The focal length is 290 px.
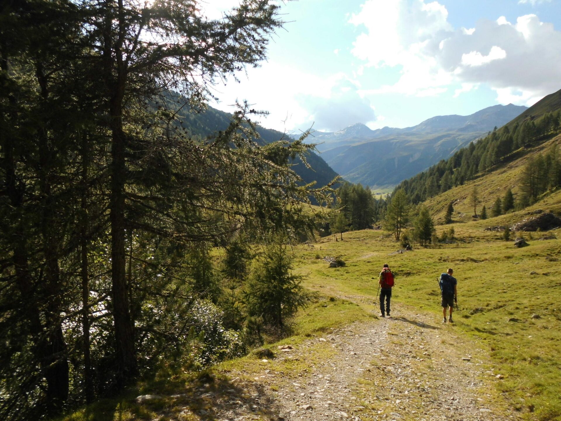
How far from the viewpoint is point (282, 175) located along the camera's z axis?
6207 mm

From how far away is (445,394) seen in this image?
712 cm

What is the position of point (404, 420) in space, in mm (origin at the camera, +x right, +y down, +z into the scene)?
(2481, 4203, 5781)

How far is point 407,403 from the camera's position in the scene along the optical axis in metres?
6.47

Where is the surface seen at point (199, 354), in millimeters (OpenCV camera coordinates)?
(-2421, 4297, 8609)

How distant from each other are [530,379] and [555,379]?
0.56 metres

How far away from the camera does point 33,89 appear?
19.4 ft

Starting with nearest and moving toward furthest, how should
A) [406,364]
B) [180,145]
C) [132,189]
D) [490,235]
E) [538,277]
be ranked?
[180,145]
[132,189]
[406,364]
[538,277]
[490,235]

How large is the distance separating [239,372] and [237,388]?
896mm

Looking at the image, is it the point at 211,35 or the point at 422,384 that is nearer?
the point at 211,35

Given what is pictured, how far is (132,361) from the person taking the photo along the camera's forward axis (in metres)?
6.77

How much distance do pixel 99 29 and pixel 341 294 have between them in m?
20.9

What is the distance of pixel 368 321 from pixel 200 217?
31.9ft

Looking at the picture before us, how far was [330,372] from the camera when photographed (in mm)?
7562

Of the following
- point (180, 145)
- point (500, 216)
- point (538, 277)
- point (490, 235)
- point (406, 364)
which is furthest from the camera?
point (500, 216)

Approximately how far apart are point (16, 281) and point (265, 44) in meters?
7.39

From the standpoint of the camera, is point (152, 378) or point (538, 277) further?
point (538, 277)

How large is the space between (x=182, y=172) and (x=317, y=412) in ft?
18.0

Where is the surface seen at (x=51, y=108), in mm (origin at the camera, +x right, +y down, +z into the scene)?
(-4185, -1858, 5277)

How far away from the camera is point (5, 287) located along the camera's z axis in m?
5.66

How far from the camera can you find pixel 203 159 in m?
6.06

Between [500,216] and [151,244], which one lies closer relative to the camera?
[151,244]

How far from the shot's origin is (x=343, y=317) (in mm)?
13336
